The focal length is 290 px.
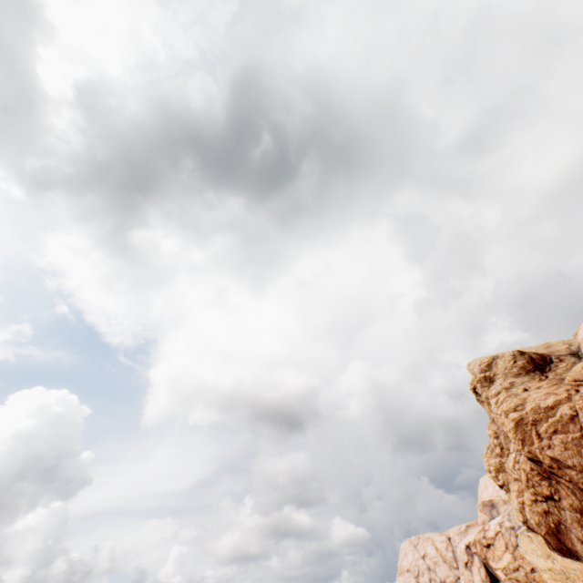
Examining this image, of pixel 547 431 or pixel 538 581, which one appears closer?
pixel 547 431

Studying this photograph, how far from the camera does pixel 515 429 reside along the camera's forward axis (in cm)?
2595

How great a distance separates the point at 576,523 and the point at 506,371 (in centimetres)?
1736

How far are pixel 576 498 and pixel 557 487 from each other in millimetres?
1177

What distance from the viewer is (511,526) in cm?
7900

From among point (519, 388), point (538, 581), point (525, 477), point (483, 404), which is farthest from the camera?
point (538, 581)

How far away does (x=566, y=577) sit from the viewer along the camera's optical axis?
2212 inches

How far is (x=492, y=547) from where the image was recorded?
3145 inches

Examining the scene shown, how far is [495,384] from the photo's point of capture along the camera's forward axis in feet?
121

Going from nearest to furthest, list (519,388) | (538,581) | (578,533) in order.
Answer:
(578,533) < (519,388) < (538,581)

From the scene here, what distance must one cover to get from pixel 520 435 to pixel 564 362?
1508 centimetres

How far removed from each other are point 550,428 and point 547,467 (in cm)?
310

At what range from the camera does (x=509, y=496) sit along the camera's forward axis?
2859 cm

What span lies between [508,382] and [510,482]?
38.0 feet

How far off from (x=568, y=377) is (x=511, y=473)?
10706 mm

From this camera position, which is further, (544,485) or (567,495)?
(544,485)

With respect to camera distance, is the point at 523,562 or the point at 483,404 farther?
the point at 523,562

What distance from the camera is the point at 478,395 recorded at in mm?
39188

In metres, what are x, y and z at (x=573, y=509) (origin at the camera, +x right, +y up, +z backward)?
(21.66, -16.76, -22.39)

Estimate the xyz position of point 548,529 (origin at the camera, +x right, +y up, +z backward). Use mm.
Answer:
(21119, -19549, -23922)

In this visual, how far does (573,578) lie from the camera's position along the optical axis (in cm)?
5484

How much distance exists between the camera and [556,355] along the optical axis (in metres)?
35.0

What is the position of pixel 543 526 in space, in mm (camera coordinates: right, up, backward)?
(20927, -19489, -24219)
